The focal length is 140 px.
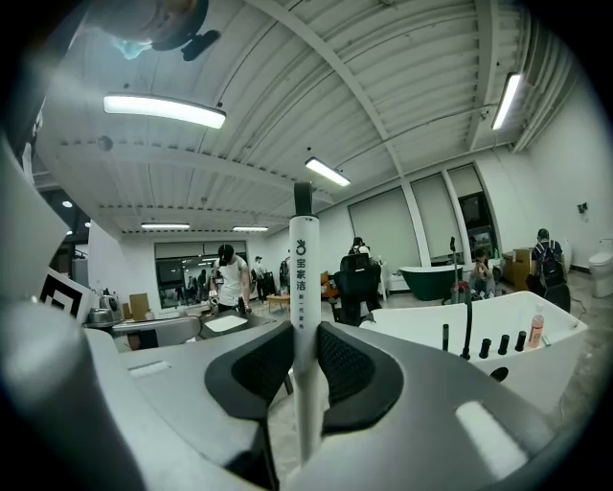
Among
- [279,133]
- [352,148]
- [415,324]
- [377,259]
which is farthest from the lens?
[377,259]

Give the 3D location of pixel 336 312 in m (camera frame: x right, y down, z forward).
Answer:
(0.359, 0.775, 1.655)

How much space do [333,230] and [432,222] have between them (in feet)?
8.303

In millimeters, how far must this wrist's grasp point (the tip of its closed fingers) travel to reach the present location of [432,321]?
1300

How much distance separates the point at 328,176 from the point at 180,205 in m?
3.132

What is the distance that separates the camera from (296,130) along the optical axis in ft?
5.151

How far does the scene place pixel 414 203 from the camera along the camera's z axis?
2.724 m

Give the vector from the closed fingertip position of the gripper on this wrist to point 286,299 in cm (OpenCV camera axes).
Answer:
(-43.8, 106.8, 293.6)

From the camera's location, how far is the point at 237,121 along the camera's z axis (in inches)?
48.29

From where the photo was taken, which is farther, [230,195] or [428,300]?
[230,195]

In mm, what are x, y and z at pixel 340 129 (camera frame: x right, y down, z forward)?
(459, -1633, 1635)

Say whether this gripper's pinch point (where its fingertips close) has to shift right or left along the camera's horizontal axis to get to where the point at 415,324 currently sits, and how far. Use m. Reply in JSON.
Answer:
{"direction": "right", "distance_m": 0.851}

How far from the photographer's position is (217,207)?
3.093 metres

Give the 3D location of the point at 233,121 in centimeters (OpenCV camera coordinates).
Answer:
(-83.5, -143.6, 120.9)

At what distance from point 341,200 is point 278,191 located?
1837 millimetres

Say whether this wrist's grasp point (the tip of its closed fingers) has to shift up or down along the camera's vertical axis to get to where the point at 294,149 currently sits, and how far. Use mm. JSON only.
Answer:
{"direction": "up", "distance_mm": 1531}

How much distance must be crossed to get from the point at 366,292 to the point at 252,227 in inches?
147.77

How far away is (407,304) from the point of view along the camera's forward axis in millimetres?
2282

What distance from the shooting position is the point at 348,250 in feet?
12.675

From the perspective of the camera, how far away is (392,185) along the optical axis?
9.882 feet

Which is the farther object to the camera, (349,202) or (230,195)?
(349,202)

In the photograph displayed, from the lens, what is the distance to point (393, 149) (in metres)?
1.874

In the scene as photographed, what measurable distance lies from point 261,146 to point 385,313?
246.9cm

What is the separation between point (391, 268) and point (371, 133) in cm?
288.1

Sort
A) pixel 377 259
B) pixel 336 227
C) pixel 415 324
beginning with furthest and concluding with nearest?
pixel 336 227 → pixel 377 259 → pixel 415 324

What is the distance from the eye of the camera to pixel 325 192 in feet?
11.484

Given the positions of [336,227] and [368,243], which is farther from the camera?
[336,227]
